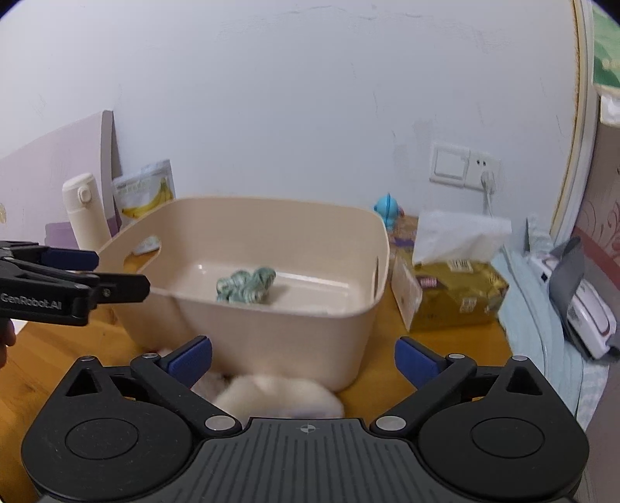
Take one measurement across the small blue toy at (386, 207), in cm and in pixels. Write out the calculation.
Real span ≈ 5.3 cm
Endpoints: (380, 198), (395, 221)
Apparent span = √((395 − 380)² + (221 − 198)²) = 27 px
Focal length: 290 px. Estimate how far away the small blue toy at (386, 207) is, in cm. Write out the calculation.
Depth = focal length × real span / apparent span = 290 × 5.3 / 27 = 56.9 cm
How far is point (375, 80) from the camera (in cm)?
47.4
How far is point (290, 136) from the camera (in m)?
0.564
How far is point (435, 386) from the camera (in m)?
0.071
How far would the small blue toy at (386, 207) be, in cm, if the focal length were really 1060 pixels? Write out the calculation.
Depth = focal length × real span / apparent span = 1060 × 5.3 / 27 = 208.1 cm
